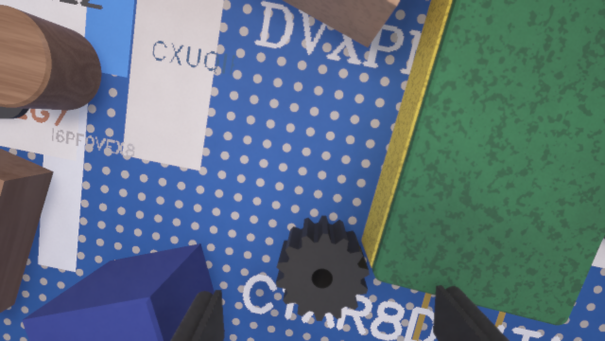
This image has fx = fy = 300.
<question>I need to know: is the sponge near (x=497, y=157) over 200 mm from the camera?</question>
<answer>No.</answer>
<question>Using depth, how far is the cylinder near (x=44, y=63) from the sponge near (x=497, y=157) (millimeters)? Reply in plain English.</question>
<answer>Around 162 mm, point to point.</answer>
<question>please estimate depth for the cylinder near (x=44, y=63)
I need it in millimeters. Reply in plain English.</question>
<answer>The depth is 108 mm.</answer>
